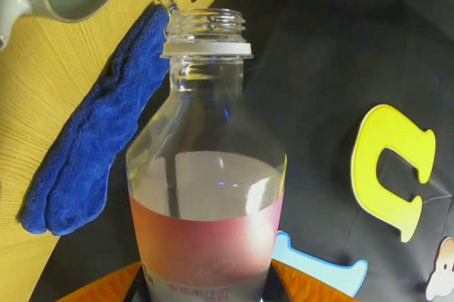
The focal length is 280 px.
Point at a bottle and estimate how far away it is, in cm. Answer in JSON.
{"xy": [204, 154], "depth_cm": 8.9}
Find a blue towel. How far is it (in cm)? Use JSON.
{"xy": [64, 201], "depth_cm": 32.9}
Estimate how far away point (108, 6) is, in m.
0.257
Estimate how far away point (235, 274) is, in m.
0.100
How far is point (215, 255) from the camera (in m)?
0.094
